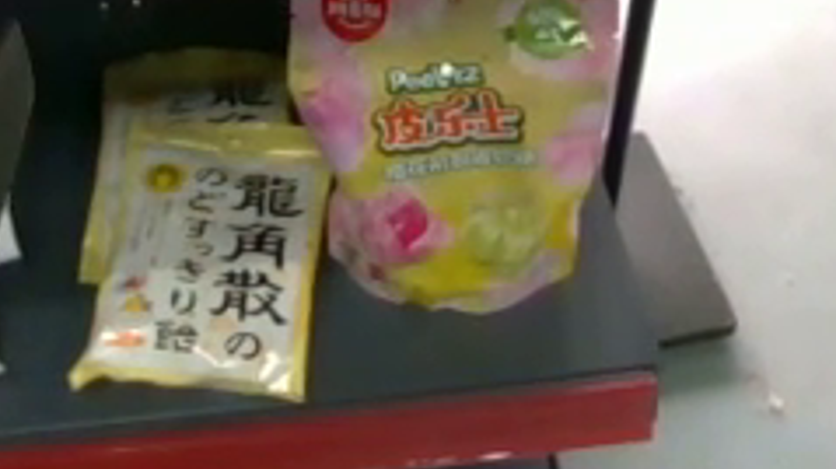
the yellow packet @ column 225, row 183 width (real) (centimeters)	11.8
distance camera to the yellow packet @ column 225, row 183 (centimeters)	74.5
